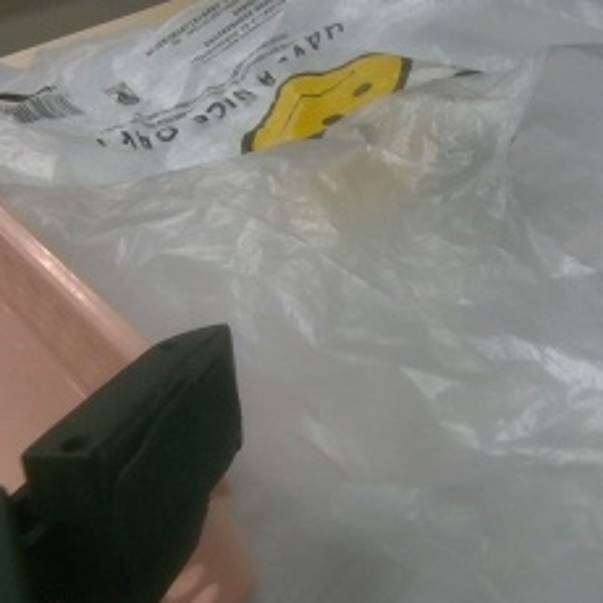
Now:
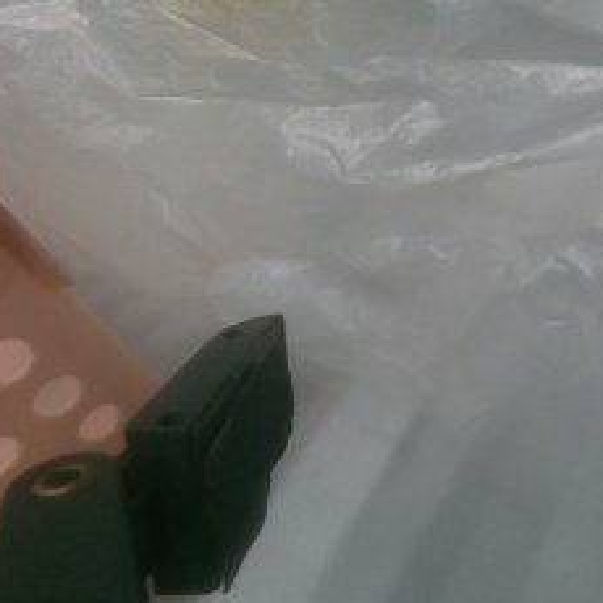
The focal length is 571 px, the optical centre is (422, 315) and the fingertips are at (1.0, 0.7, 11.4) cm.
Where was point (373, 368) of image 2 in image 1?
[439, 562]
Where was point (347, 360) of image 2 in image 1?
[417, 553]
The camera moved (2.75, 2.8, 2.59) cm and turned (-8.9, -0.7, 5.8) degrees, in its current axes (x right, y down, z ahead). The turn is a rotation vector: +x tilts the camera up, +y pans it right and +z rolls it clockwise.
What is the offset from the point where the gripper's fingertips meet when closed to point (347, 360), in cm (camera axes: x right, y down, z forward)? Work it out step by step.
Same point in image 1: (417, 553)
Lens distortion: small
With the camera's turn undone = (417, 553) rotated by (8.9, 0.7, -5.8) degrees = (443, 454)
Shift in x = 443 - 347 = 96 px
Pixels from centre = 443 - 422 = 21 px
Depth = (focal length × move right - pixels from centre × move ahead) / shift = (571 × 2.75 - 21 × 2.59) / 96 = (1570.25 - 54.39) / 96 = 1515.86 / 96 = 15.8 cm
Right of the camera = (x - centre x) × depth / focal length = (347 - 422) × 15.8 / 571 = -2.1 cm
Down from the camera = (y - centre y) × depth / focal length = (360 - 315) × 15.8 / 571 = 1.2 cm
Offset = (right, down, depth) - fingertips = (-2.1, 1.2, 15.8) - (1.0, 0.7, 11.4) = (-3.1, 0.5, 4.4) cm
Between the fingers? no
